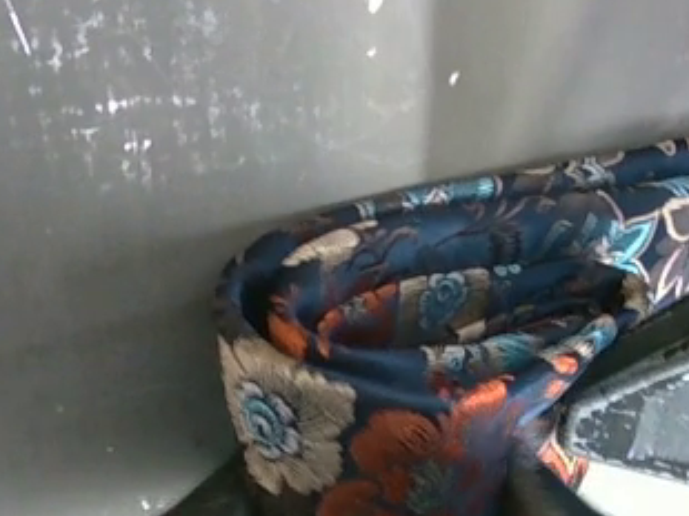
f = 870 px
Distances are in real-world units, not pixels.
* **straight-line distance the spot at (98, 488) to the spot at (12, 7):** 3 in.
* **the spot at (12, 7) camera range:** 4 in.
* **the spot at (503, 452) camera distance:** 5 in.
* **measured distance the spot at (503, 452) to the spot at (54, 167):** 3 in.
* **depth at the spot at (98, 488):** 5 in.
* **distance from camera to the spot at (563, 203):** 6 in.
* **measured depth of the spot at (338, 27):** 5 in.
